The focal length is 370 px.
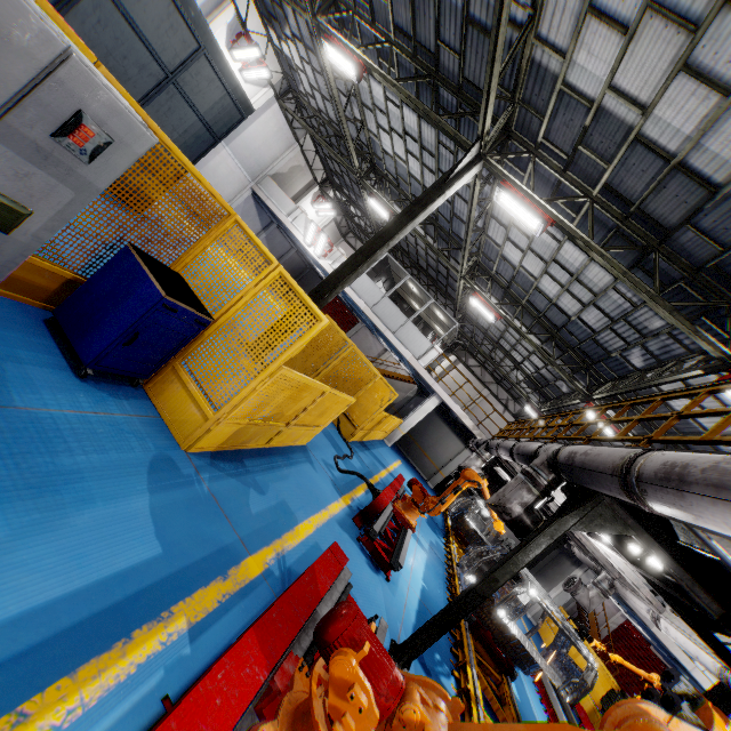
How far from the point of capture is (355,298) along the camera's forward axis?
2123 cm

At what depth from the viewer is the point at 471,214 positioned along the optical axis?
12.2 m

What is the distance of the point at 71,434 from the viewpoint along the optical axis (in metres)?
3.08

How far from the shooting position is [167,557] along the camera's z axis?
299 cm

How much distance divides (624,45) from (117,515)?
9819 mm

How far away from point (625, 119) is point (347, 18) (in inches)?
399

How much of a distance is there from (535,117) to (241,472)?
1023cm

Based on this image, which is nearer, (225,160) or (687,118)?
(687,118)

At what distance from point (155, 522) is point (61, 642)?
1150 mm

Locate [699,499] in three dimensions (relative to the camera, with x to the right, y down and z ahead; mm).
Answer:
(2046, 822, 2238)

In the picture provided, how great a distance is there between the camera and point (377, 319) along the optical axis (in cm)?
2075

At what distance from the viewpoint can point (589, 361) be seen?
50.1 feet

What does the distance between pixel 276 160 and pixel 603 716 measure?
91.2 ft

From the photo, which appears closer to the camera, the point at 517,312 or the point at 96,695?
the point at 96,695

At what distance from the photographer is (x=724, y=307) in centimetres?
808

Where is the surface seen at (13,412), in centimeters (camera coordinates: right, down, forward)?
(-268, 36, 278)

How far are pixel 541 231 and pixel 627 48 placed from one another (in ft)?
11.8

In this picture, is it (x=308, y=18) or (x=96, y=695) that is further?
(x=308, y=18)

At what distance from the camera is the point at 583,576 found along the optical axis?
16.8m

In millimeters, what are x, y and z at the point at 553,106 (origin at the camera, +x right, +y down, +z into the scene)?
(4221, -5812, 8211)

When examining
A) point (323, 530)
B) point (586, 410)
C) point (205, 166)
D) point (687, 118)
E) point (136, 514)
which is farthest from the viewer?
point (205, 166)

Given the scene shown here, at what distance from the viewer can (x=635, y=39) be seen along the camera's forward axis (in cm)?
612

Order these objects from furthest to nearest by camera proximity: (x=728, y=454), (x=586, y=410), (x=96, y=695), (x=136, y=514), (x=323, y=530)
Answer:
(x=586, y=410), (x=323, y=530), (x=728, y=454), (x=136, y=514), (x=96, y=695)
